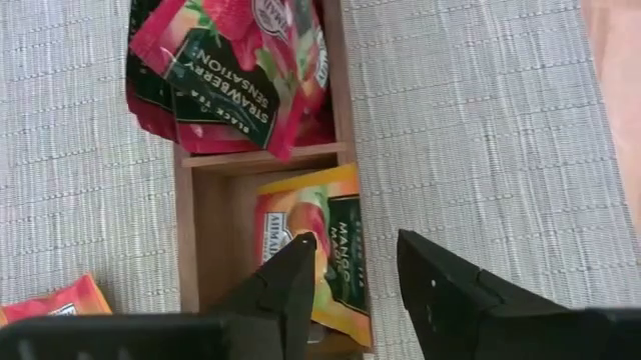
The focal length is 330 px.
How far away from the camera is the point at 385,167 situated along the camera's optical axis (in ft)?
0.587

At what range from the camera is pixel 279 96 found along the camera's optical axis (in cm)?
12.9

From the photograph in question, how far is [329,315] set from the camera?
0.124m

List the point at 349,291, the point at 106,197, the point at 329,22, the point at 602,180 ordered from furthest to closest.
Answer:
1. the point at 106,197
2. the point at 602,180
3. the point at 329,22
4. the point at 349,291

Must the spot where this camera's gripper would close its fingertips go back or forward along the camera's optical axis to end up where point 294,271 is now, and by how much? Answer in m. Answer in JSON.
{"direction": "back", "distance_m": 0.035}

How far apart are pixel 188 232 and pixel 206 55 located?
0.231ft

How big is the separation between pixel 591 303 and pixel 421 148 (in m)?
0.116

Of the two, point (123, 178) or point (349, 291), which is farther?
point (123, 178)

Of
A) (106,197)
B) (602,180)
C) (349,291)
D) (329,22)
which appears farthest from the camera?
(106,197)

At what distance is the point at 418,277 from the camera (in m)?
0.086

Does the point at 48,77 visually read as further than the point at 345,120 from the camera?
Yes

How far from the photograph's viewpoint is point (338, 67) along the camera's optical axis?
0.140 meters

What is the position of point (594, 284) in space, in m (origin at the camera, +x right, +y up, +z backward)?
(0.139, -0.052, -0.164)

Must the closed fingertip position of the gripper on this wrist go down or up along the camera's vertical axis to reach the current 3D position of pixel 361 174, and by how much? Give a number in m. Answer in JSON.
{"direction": "up", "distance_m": 0.024}

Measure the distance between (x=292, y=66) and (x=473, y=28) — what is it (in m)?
0.116

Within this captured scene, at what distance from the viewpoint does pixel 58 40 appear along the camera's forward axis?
0.204 meters

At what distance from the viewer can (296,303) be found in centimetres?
7.2

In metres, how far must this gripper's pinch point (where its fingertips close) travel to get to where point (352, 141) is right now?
0.043

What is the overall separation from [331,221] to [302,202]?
1.4cm

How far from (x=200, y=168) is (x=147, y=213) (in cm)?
7.4

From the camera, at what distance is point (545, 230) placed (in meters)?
0.168

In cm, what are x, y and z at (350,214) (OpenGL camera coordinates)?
(1.0, -1.2, -12.3)

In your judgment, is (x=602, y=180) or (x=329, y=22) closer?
(x=329, y=22)

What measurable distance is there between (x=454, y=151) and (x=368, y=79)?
0.062m

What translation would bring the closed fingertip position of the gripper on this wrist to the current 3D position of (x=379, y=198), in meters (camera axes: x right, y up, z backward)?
(0.020, 0.011, -0.068)

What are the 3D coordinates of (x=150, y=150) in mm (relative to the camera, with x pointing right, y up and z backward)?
(-102, 19, -192)

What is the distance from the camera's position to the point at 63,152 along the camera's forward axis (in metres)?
0.197
